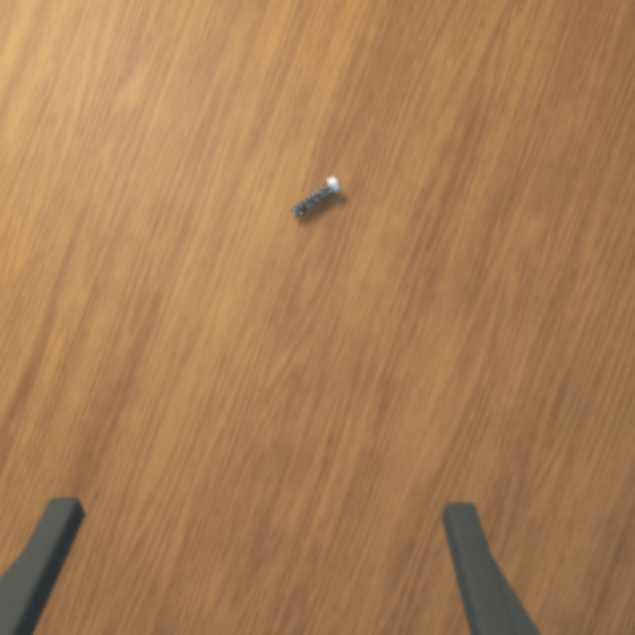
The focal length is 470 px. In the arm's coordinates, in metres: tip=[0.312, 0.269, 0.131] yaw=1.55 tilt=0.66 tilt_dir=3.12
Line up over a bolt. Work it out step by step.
Bolt: at (317, 197)
Spot straight below the gripper: (291, 413)
Offset right in the picture ≈ 0.016 m
Offset up in the picture ≈ 0.148 m
Picture right, in the arm's axes = (cos(yaw), sin(yaw)) = (cos(1.55), sin(1.55)) = (0.021, 1.000)
Picture up, in the arm's axes = (-sin(yaw), cos(yaw)) = (-1.000, 0.021)
Move = offset right × picture right + offset up × picture up = 0.016 × (0.021, 1.000) + 0.148 × (-1.000, 0.021) = (-0.148, 0.019) m
New position = tip + move = (0.312, 0.269) + (-0.148, 0.019) = (0.164, 0.288) m
Length of the move = √((-0.148)² + 0.019²) = 0.149 m
Lined up before moving (within 0.02 m)? 0.149 ≥ 0.02, so no
